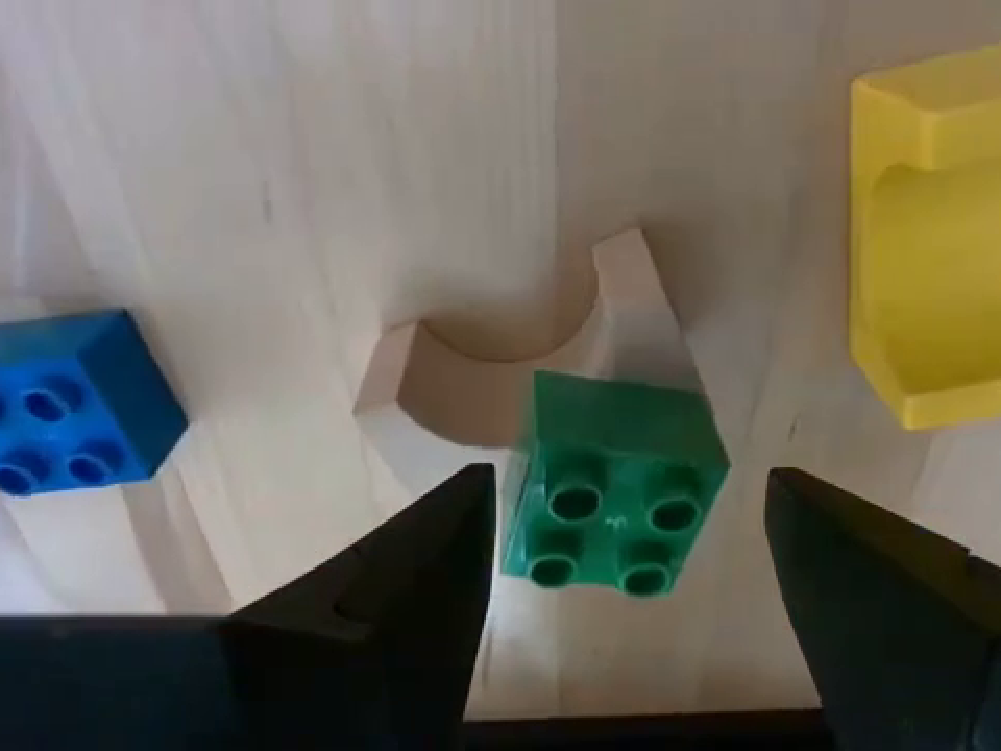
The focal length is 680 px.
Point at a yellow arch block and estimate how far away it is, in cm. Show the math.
Pixel: (966, 217)
Edge pixels: (994, 44), (994, 416)
Apparent size = 416 − 44 = 372 px
Real size ≈ 6.4 cm
Depth = focal length × real size / apparent size = 680 × 6.4 / 372 = 11.7 cm
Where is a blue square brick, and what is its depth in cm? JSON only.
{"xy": [59, 397], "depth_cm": 12.4}
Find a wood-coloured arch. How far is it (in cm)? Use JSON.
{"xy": [501, 361], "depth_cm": 15.0}
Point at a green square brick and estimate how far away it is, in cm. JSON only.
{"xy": [616, 480], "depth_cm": 10.1}
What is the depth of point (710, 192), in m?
0.129
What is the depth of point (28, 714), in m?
0.037
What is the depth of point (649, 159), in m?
0.125
